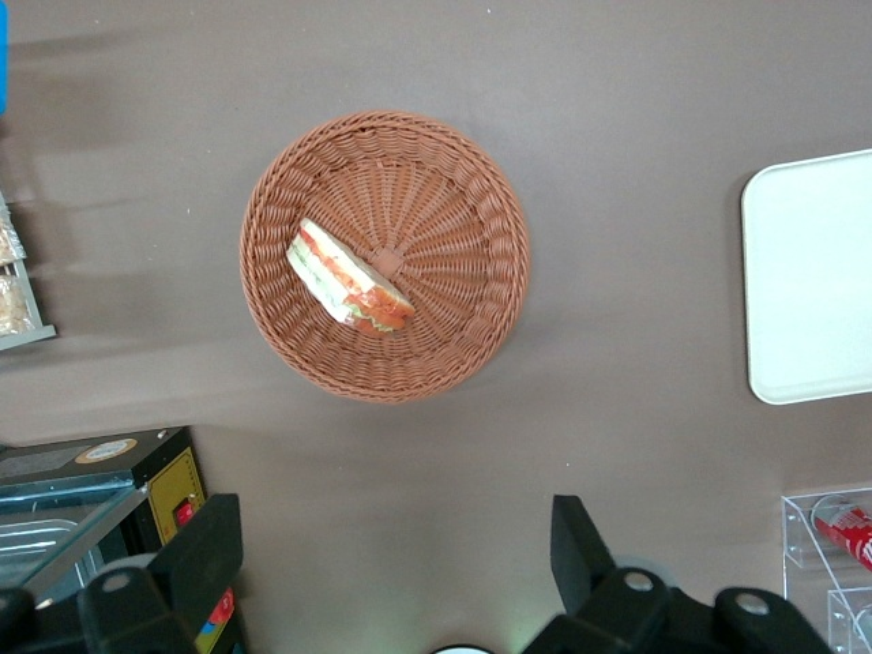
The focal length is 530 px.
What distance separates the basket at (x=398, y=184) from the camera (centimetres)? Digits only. 56.0
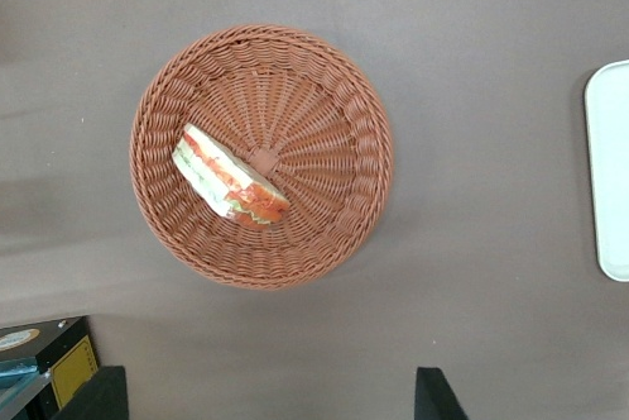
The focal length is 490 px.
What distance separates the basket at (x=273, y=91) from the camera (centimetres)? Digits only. 57.3
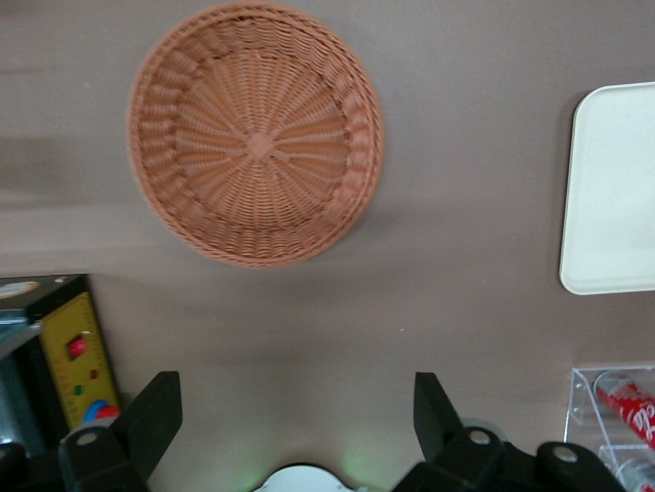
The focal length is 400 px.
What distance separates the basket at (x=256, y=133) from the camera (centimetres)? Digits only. 48.7
